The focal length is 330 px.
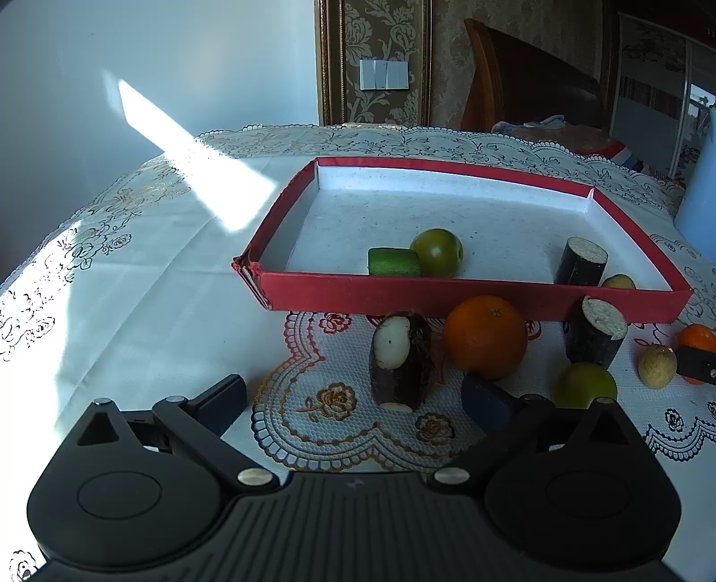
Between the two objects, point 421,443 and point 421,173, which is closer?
point 421,443

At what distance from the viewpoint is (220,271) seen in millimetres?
225

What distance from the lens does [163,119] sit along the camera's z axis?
0.614 meters

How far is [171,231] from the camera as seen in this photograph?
0.274 metres

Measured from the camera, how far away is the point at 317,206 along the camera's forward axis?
0.296 metres

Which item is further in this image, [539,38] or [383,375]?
[539,38]

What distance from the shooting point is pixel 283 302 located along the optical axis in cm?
18.3

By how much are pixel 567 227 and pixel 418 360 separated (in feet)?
0.851

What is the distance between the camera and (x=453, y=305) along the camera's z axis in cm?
17.2

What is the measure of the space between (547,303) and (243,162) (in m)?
0.407

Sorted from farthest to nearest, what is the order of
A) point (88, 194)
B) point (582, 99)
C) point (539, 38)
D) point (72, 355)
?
point (582, 99), point (539, 38), point (88, 194), point (72, 355)

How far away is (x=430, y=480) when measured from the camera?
6.0 centimetres

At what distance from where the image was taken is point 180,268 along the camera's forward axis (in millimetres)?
229

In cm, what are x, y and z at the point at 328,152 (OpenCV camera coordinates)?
(-3.6, -20.4, 43.9)

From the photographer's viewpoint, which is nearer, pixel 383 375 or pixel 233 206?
pixel 383 375

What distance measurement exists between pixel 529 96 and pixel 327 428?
153.5cm

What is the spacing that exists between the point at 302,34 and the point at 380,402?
861 mm

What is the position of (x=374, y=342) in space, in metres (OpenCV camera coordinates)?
(0.008, 0.018, 0.134)

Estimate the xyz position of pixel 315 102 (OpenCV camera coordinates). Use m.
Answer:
(-0.098, -0.497, 0.747)

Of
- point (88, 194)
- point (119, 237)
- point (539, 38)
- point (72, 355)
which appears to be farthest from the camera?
point (539, 38)

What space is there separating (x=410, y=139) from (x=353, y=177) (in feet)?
0.826

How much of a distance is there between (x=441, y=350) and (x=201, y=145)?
1.914 feet

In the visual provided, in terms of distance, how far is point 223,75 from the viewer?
2.061ft
